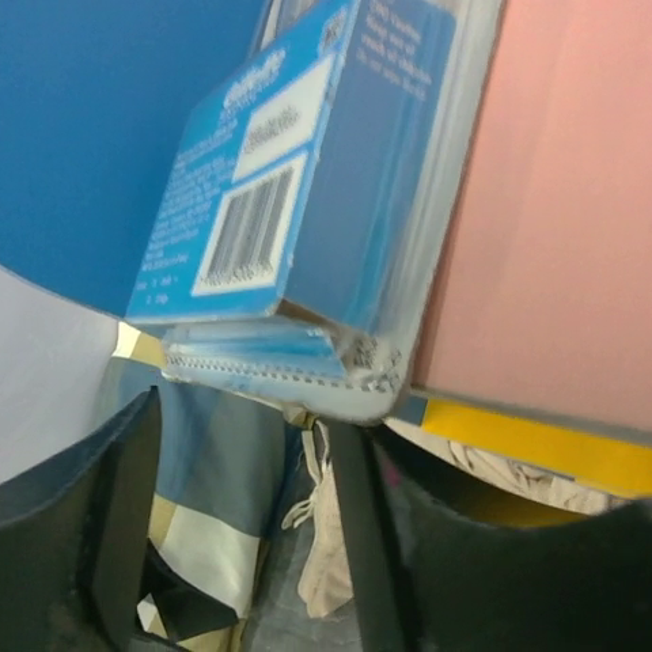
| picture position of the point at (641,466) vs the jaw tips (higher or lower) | lower |
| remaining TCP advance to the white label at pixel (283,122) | 1.6 centimetres |
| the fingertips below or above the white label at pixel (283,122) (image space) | below |
